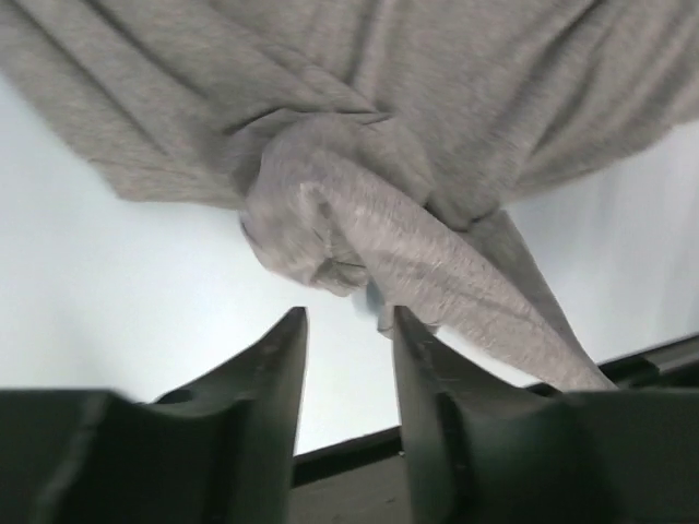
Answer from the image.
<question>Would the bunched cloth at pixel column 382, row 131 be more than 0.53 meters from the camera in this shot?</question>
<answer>No.</answer>
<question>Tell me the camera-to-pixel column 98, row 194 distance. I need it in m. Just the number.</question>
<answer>0.25</answer>
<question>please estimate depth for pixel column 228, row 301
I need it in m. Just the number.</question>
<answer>0.30</answer>
